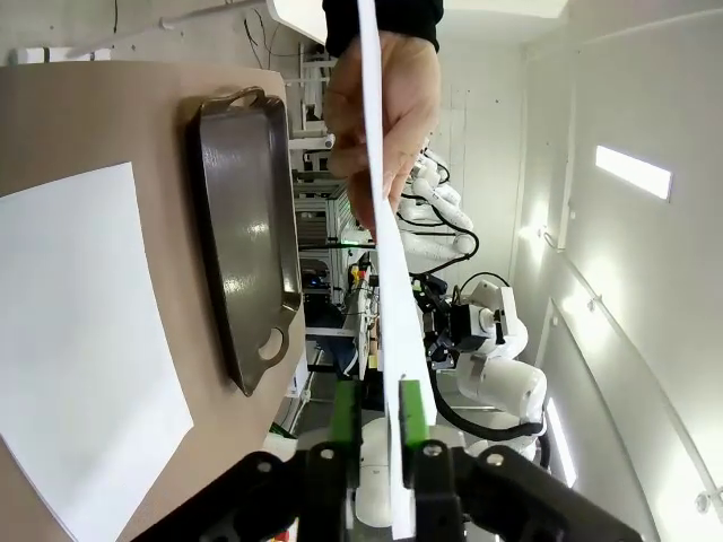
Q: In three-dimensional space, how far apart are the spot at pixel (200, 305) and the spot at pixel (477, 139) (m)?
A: Approximately 4.804 metres
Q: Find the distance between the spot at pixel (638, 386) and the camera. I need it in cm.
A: Approximately 225.7 centimetres
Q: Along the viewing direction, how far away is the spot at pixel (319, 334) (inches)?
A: Approximately 100.9 inches
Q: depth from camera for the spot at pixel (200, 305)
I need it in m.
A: Approximately 0.455 metres
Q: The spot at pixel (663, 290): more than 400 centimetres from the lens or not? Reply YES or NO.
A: NO
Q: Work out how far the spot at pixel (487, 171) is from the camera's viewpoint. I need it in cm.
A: Approximately 476.5 centimetres
